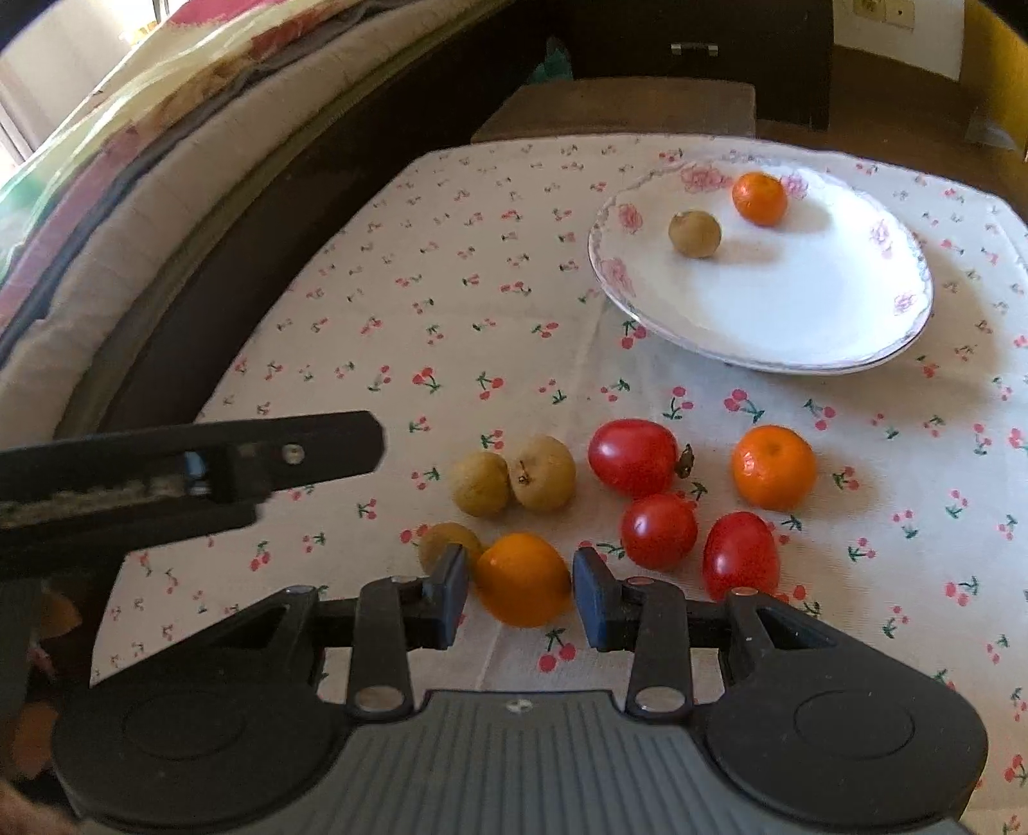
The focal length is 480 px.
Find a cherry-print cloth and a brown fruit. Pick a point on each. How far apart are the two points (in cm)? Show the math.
Cherry-print cloth: pixel (455, 311), depth ≈ 27.6 cm
Brown fruit: pixel (544, 465), depth ≈ 18.3 cm
Gap across the image ≈ 9.9 cm
Depth gap = 27.6 - 18.3 = 9.3 cm
Straight-line distance = √(gap across the image² + depth gap²) = √(9.9² + 9.3²) = 13.6 cm
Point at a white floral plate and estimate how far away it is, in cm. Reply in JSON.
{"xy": [829, 291], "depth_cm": 20.6}
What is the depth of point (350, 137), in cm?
39.3
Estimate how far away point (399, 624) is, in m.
0.08
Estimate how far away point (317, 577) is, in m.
0.21
